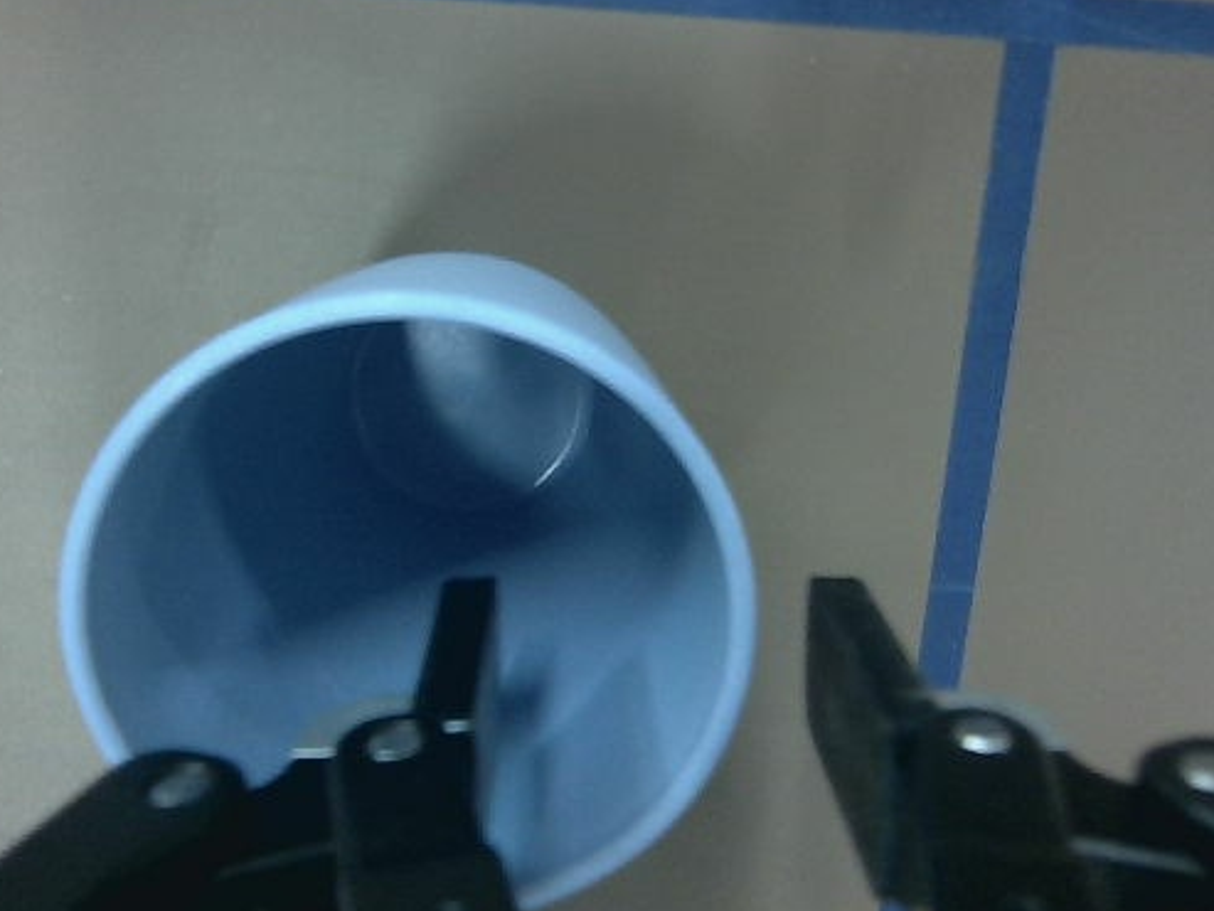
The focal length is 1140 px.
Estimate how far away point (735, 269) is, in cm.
22.7
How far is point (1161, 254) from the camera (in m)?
0.23
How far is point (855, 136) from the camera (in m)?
0.22
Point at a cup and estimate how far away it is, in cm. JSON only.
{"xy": [432, 419], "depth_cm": 22.7}
